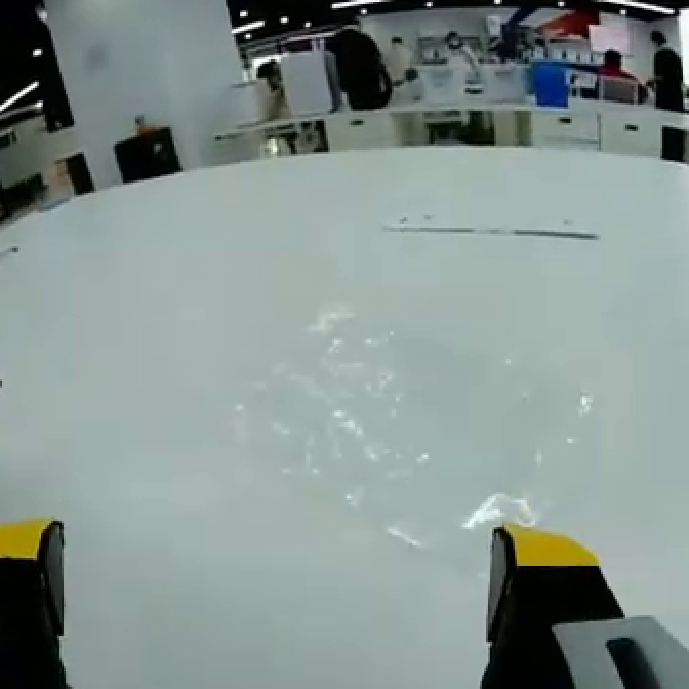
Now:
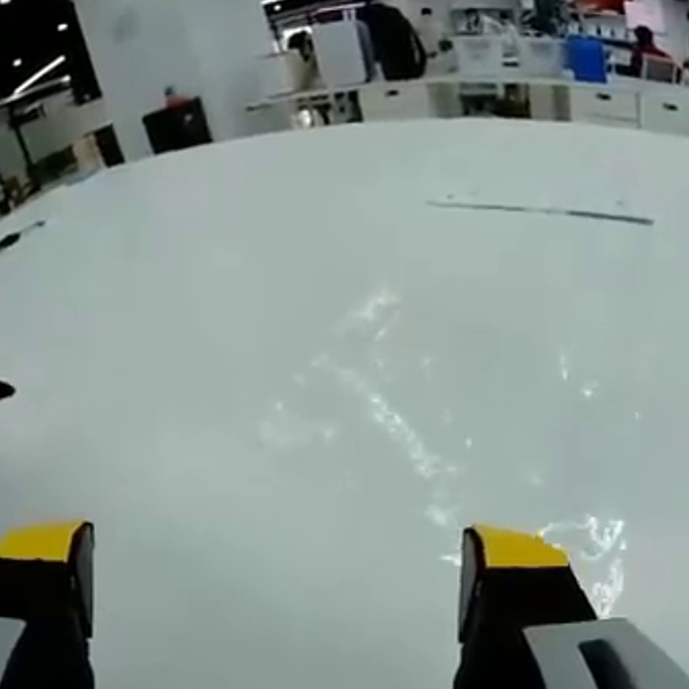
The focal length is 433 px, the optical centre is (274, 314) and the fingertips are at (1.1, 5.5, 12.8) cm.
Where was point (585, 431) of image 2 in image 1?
[544, 435]
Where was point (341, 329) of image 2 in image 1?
[307, 345]
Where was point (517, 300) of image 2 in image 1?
[475, 315]
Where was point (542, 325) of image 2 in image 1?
[500, 337]
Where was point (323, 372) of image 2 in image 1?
[291, 384]
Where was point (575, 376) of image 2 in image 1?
[536, 386]
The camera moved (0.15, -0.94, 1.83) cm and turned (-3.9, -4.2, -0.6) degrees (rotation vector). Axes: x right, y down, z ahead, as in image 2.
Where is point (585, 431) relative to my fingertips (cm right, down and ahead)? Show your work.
Same point in image 1: (544, 435)
Lens distortion: too large to triangulate
Depth ≈ 19.3 cm
Right of the camera ≈ 17.6 cm
Down from the camera ≈ 6.6 cm
From the fingertips = (right, down, depth) - fingertips = (17.6, 6.6, 19.3) - (1.1, 5.5, 12.8) = (16.5, 1.1, 6.5) cm
Is that point where the fingertips would close? no
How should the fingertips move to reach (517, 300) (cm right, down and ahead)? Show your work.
Same point in image 1: (475, 315)
Lens distortion: too large to triangulate
Depth ≈ 30.6 cm
Right of the camera ≈ 19.3 cm
Down from the camera ≈ -1.2 cm
From the fingertips = (right, down, depth) - fingertips = (19.3, -1.2, 30.6) - (1.1, 5.5, 12.8) = (18.2, -6.7, 17.8) cm
Is that point where the fingertips would close? no
